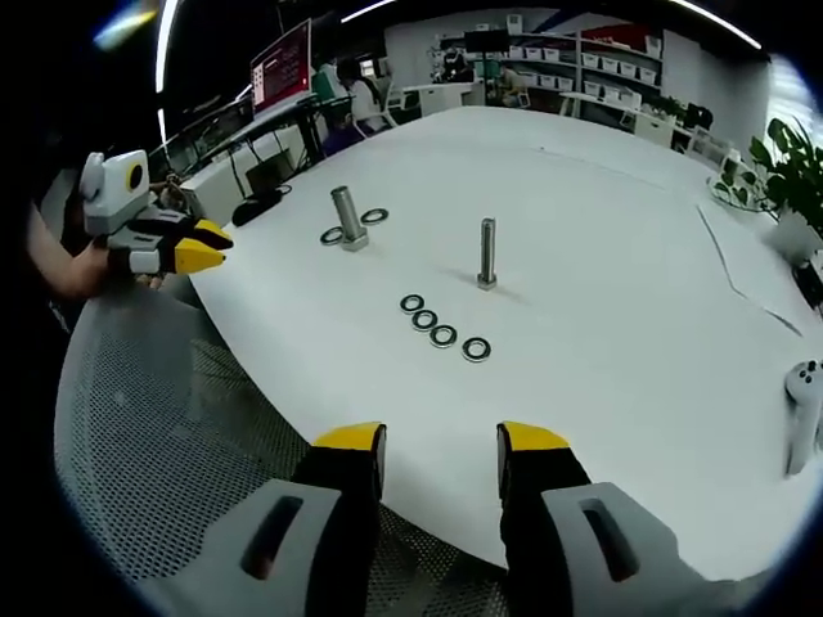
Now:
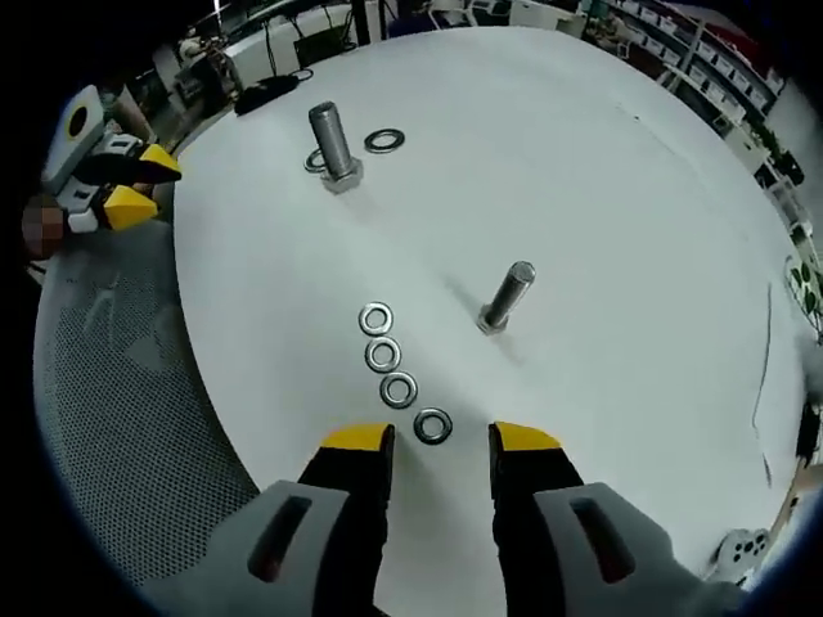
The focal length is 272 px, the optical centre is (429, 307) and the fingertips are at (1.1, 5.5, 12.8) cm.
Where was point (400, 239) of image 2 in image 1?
[410, 261]
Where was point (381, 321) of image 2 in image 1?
[415, 303]
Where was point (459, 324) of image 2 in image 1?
[466, 290]
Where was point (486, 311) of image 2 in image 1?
[480, 276]
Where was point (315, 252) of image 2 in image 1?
[352, 284]
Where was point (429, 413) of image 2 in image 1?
[472, 338]
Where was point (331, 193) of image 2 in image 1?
[350, 252]
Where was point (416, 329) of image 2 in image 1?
[440, 300]
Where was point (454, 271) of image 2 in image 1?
[451, 266]
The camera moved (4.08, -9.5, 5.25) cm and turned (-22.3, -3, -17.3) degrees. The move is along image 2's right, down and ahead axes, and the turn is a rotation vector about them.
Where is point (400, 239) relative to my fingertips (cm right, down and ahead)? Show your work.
Same point in image 1: (410, 261)
Lens distortion: small
Corrected for the turn = (410, 261) rotated by (22.3, 3, 17.3) degrees = (457, 137)
Disparity in y = 137 - 239 = -102 px
Pixels from centre = 137 - 307 = -170 px
Depth = (focal length × move down - pixels from centre × move ahead) / disparity = (272 × (-9.5) - (-170) × 5.25) / (-102) = (-2584 - (-892.5)) / (-102) = -1691.5 / (-102) = 16.6 cm
Right of the camera = (x - centre x) × depth / focal length = (400 - 429) × 16.6 / 272 = -1.8 cm
Down from the camera = (y - centre y) × depth / focal length = (239 - 307) × 16.6 / 272 = -4.2 cm
From the fingertips = (right, down, depth) - fingertips = (-1.8, -4.2, 16.6) - (1.1, 5.5, 12.8) = (-2.9, -9.7, 3.8) cm
Between the fingers? no
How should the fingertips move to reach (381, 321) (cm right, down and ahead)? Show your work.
Same point in image 1: (415, 303)
Lens distortion: small
Corrected for the turn = (415, 303) rotated by (22.3, 3, 17.3) degrees = (448, 190)
Disparity in y = 190 - 321 = -131 px
Pixels from centre = 190 - 307 = -117 px
Depth = (focal length × move down - pixels from centre × move ahead) / disparity = (272 × (-9.5) - (-117) × 5.25) / (-131) = (-2584 - (-614.25)) / (-131) = -1969.75 / (-131) = 15.0 cm
Right of the camera = (x - centre x) × depth / focal length = (381 - 429) × 15.0 / 272 = -2.6 cm
Down from the camera = (y - centre y) × depth / focal length = (321 - 307) × 15.0 / 272 = 0.8 cm
From the fingertips = (right, down, depth) - fingertips = (-2.6, 0.8, 15.0) - (1.1, 5.5, 12.8) = (-3.7, -4.7, 2.2) cm
Between the fingers? no
